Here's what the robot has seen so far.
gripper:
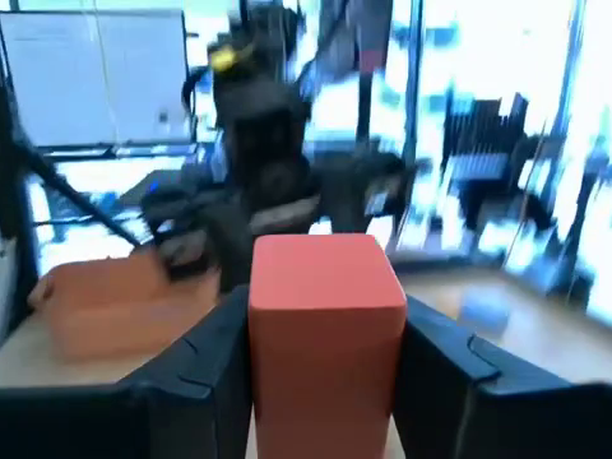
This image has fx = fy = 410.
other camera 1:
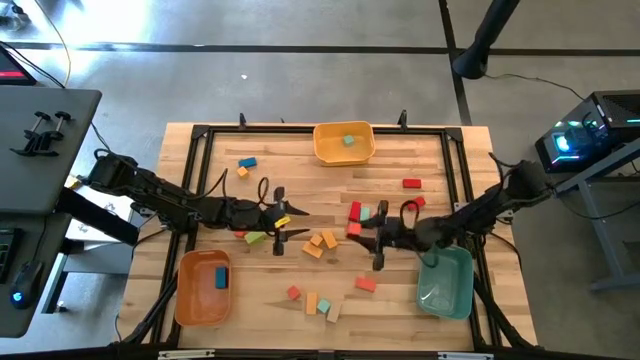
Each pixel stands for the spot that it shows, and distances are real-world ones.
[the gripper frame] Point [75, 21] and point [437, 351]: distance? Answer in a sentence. A straight line from point [75, 21] to point [437, 351] would be 10.5 feet long.
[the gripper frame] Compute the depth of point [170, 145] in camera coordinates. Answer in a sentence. Point [170, 145] appears at a camera distance of 9.3 feet.
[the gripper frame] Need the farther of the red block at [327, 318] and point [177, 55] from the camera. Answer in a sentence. Ranking the red block at [327, 318] and point [177, 55] by depth, the farther comes out as point [177, 55].
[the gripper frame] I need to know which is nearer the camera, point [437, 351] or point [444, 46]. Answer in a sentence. Weighing point [437, 351] against point [444, 46] for camera distance, the nearer is point [437, 351].
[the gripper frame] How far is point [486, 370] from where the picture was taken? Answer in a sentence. The distance between the lens and point [486, 370] is 0.2 feet.
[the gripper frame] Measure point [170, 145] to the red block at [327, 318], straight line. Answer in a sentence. Taking depth into account, point [170, 145] and the red block at [327, 318] are 9.7 feet apart.
